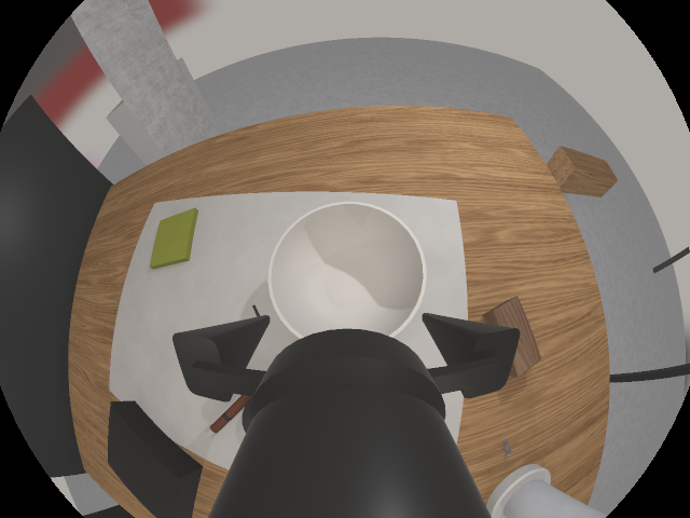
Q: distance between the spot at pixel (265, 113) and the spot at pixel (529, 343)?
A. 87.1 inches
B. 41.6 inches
A.

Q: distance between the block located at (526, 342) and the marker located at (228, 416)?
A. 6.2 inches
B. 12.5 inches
B.

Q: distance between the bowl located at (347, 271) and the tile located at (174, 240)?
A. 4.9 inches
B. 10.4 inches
B.

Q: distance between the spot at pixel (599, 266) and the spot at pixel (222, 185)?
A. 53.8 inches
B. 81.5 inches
B.

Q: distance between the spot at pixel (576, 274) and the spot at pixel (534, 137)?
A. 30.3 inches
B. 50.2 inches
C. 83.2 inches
C.

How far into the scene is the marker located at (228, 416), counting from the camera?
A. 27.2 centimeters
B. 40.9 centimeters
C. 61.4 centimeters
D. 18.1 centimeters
D.

